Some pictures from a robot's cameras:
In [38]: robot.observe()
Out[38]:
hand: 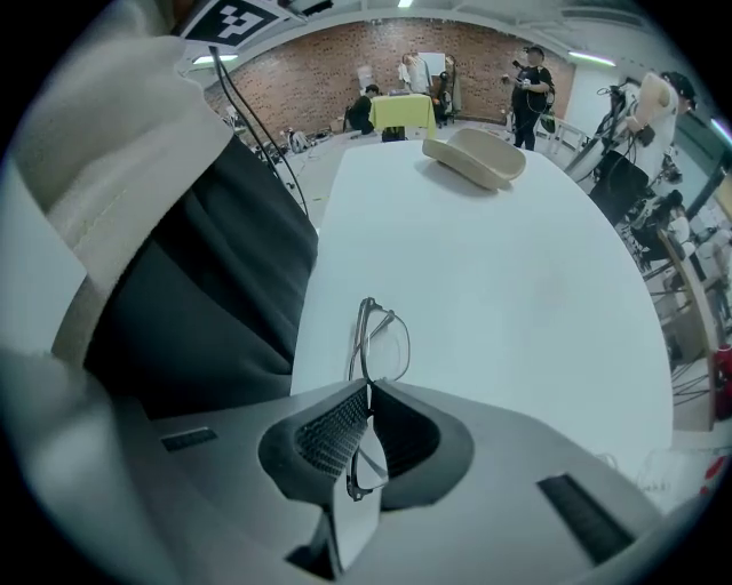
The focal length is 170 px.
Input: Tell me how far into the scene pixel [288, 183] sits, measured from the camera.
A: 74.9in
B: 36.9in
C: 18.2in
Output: A: 74.9in
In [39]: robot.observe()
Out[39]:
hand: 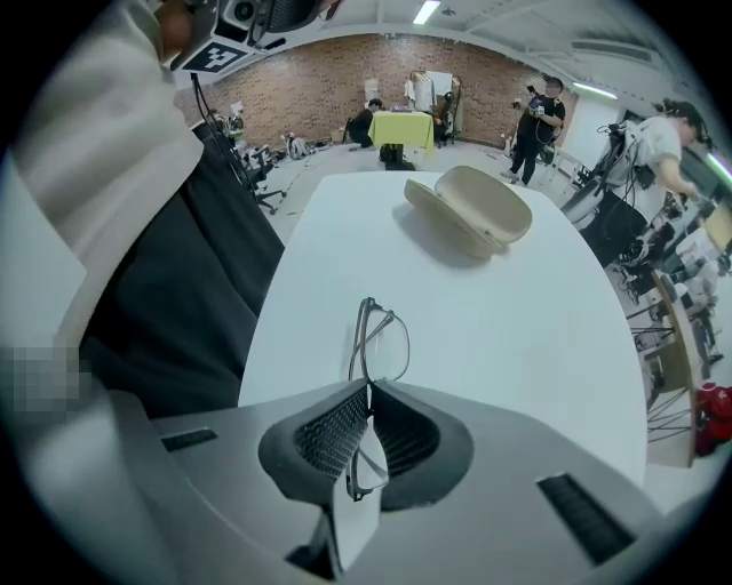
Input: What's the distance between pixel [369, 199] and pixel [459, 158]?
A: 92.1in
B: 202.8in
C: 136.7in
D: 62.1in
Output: C: 136.7in
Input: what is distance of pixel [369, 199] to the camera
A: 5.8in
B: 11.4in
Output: B: 11.4in
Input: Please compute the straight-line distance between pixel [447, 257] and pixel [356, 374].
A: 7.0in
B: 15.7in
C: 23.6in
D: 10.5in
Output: A: 7.0in
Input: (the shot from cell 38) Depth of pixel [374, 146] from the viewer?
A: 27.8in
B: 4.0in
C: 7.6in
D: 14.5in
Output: D: 14.5in
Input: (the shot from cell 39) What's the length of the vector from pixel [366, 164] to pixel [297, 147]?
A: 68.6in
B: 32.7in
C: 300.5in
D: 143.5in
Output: A: 68.6in
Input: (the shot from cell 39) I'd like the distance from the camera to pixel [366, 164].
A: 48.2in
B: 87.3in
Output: B: 87.3in
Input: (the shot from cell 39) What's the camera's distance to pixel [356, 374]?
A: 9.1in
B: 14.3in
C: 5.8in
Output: C: 5.8in
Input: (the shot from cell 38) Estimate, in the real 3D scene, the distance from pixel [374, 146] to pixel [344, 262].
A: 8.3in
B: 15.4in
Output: B: 15.4in
